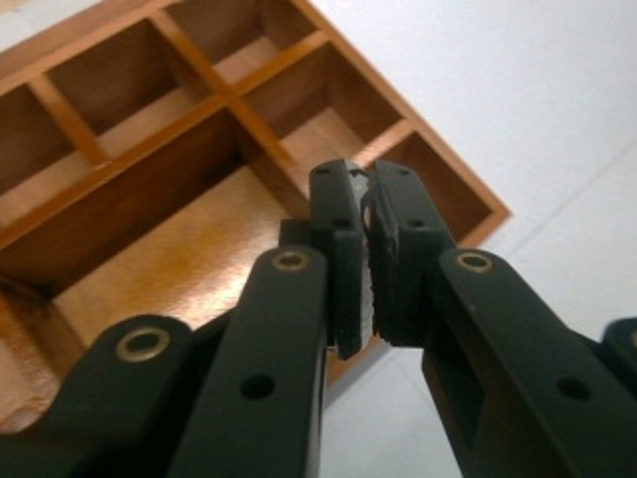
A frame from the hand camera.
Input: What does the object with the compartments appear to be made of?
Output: It appears to be made of brown wood with a slightly glossy finish.
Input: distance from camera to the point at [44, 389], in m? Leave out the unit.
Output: 0.159
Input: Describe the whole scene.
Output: A dark gripper reaches in from the bottom of the view, with its fingertips together near the middle. Beyond it is a brown organizer divided into one large section and several smaller ones, set at an angle on a pale surface. The parts of the organizer in view look empty.
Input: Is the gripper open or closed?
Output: The gripper is closed, or very nearly so, with its two fingertips brought together.
